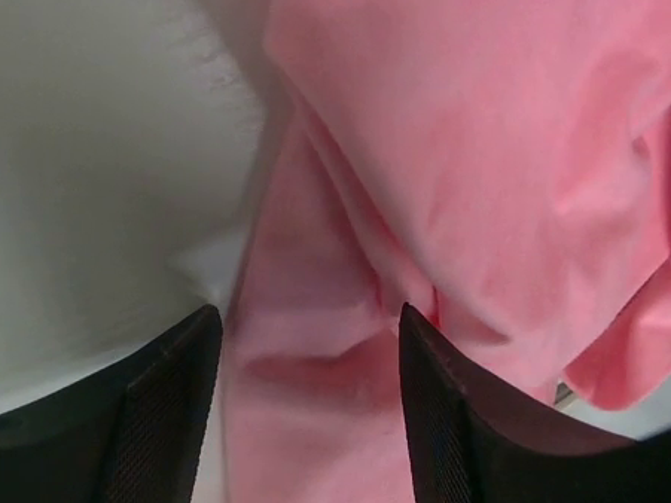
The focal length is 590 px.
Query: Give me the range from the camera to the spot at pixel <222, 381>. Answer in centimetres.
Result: 16.3 cm
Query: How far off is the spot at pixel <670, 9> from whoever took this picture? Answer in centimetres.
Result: 16.3 cm
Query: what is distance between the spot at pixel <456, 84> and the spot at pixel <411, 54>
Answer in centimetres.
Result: 1.5 cm
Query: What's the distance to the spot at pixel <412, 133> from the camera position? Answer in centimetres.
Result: 12.9 cm
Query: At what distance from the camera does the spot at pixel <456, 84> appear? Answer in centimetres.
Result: 13.1 cm
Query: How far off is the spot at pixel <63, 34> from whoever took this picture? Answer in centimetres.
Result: 9.3 cm
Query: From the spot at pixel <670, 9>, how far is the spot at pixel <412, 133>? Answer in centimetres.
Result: 9.4 cm
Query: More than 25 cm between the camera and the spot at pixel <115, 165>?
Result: No
